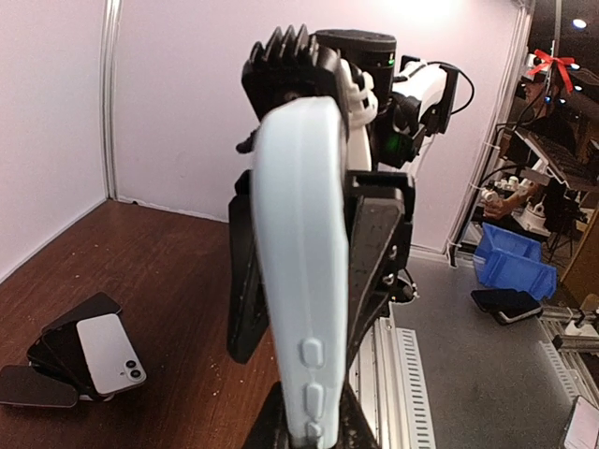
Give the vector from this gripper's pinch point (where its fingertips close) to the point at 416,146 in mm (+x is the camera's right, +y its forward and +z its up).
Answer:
(104, 191, 138)

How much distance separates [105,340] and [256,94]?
0.418 meters

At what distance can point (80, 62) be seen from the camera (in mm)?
565

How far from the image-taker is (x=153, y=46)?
649 mm

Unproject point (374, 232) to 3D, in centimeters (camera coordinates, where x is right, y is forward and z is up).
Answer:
(3.1, 14.3, 0.1)

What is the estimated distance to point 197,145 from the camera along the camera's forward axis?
769mm

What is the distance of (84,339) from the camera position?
1.156 ft

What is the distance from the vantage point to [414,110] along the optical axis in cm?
27.2

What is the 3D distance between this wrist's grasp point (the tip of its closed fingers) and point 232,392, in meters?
0.358

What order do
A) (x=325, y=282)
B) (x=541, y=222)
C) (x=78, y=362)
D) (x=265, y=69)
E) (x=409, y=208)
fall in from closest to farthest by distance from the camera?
(x=325, y=282), (x=265, y=69), (x=409, y=208), (x=78, y=362), (x=541, y=222)

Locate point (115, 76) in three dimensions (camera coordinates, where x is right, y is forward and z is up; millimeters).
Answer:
(-536, 690, 441)

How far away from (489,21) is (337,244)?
827 millimetres

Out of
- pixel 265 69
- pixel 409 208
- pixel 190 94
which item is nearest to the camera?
pixel 265 69

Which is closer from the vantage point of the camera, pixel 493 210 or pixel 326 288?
pixel 326 288

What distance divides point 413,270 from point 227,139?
564mm

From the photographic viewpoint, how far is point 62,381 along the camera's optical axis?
0.306m

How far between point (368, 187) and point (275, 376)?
1.204 ft

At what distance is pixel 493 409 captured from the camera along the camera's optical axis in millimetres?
403

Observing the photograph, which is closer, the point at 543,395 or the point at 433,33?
the point at 543,395

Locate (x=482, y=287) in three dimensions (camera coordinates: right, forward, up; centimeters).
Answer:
(44.8, 71.6, -13.6)

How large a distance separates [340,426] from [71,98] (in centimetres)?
87.5

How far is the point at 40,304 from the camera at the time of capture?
0.424 meters

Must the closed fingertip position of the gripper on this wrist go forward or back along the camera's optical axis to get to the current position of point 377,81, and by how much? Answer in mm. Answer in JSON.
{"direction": "forward", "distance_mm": 95}

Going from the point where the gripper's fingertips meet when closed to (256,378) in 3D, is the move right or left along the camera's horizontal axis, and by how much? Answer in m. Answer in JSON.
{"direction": "left", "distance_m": 0.075}

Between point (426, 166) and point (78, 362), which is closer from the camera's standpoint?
point (78, 362)

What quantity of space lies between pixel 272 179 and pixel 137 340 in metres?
0.504

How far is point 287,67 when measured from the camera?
103 mm
